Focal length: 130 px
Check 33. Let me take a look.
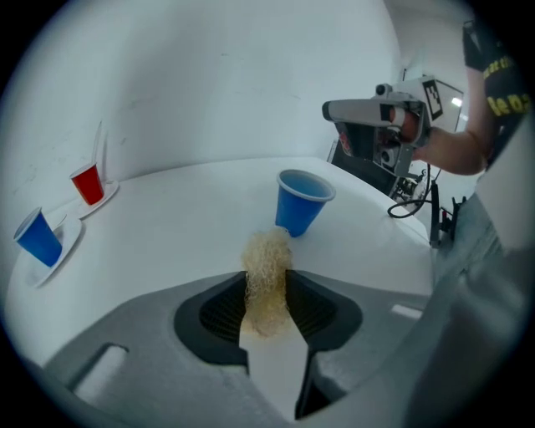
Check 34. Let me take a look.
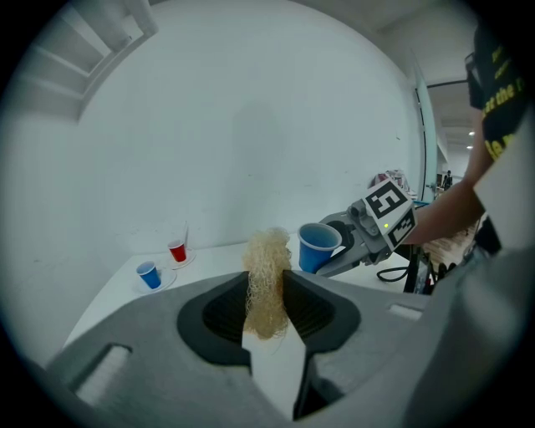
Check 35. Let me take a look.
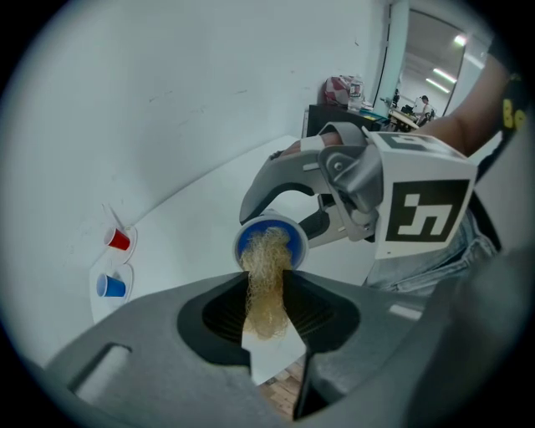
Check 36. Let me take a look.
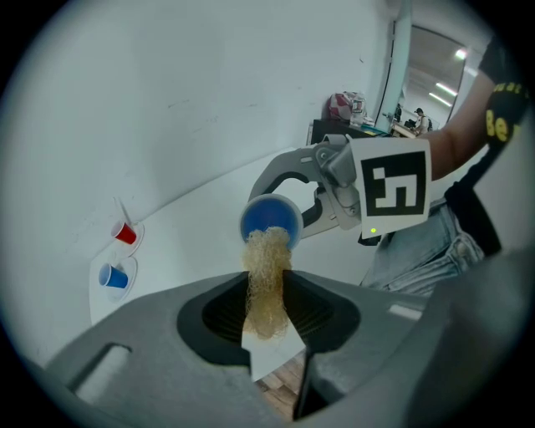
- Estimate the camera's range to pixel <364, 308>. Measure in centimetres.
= 3.8
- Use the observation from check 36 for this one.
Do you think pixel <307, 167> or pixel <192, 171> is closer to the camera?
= pixel <307, 167>
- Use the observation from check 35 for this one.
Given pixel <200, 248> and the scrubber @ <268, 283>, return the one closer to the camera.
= scrubber @ <268, 283>
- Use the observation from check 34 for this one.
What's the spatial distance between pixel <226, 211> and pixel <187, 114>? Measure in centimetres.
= 45.5
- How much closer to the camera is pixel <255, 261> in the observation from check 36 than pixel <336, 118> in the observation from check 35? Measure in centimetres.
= 41.1
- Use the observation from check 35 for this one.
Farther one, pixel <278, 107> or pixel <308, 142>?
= pixel <278, 107>
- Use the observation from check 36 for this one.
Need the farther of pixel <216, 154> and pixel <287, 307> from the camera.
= pixel <216, 154>
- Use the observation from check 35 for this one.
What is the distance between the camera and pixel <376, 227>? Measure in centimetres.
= 9.6
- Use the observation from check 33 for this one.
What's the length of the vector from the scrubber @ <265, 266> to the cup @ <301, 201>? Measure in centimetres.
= 7.8
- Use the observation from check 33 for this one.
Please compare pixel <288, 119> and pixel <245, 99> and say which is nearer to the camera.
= pixel <245, 99>
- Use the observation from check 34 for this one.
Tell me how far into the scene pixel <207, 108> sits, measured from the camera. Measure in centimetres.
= 40.2
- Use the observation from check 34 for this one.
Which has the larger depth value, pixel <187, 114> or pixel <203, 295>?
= pixel <187, 114>
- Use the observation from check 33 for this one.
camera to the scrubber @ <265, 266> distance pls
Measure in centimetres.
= 10.1
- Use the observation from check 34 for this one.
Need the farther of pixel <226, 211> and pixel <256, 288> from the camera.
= pixel <226, 211>
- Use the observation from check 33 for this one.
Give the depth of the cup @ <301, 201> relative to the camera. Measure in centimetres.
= 13.6
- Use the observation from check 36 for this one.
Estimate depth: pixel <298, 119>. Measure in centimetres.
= 59.7
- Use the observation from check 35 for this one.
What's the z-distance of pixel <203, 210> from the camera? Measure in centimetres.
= 38.0
